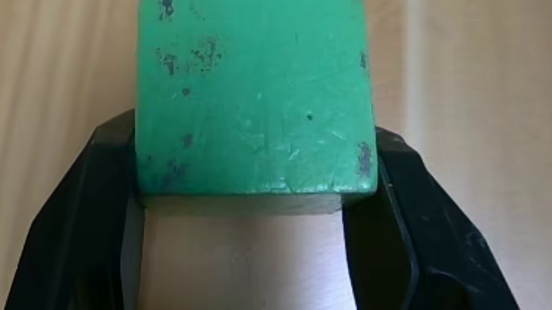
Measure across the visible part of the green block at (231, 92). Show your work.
True size ≈ 3.8 cm
Edge pixels: (137, 92), (372, 92)
Apparent size = 372 - 137 = 235 px
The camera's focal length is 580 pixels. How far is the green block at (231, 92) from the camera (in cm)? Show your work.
Depth = focal length * true size / apparent size = 580 * 3.8 / 235 = 9.4 cm
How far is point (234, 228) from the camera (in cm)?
18.7
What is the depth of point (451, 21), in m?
0.203
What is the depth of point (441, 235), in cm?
8.3
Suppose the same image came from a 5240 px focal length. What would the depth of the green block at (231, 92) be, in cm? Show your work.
Depth = focal length * true size / apparent size = 5240 * 3.8 / 235 = 84.7 cm
